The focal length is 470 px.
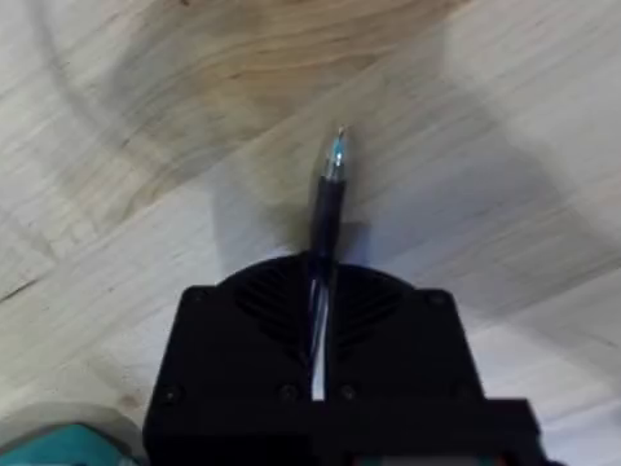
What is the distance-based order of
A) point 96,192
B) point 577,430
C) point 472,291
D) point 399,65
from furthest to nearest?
1. point 577,430
2. point 472,291
3. point 96,192
4. point 399,65

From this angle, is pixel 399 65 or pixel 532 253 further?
pixel 532 253

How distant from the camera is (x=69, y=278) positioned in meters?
0.215

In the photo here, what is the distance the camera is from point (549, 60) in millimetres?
163

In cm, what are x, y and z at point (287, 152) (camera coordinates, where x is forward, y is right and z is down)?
(18.1, -0.9, -3.1)

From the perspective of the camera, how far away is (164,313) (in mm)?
227

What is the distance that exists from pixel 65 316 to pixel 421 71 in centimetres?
19.4

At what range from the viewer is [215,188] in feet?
0.623

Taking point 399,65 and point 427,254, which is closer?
point 399,65

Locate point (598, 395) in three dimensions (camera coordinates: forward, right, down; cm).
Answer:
(25.8, 15.7, 8.9)

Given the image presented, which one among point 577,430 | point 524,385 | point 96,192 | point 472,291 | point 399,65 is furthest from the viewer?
point 577,430

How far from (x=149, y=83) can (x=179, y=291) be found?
0.095m

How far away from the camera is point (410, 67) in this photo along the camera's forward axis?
0.164 m

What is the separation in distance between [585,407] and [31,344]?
0.296 m

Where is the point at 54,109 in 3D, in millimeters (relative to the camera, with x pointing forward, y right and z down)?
(173, -93, -45)

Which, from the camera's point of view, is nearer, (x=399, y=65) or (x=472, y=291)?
(x=399, y=65)

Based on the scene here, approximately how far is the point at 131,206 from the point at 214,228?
34 millimetres

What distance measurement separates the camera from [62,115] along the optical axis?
0.174m

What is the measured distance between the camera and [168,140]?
0.587ft

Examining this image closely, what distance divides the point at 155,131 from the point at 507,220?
0.478 ft

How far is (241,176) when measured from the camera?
0.187 metres

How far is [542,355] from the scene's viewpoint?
0.792 feet

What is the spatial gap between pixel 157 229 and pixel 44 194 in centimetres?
4.6
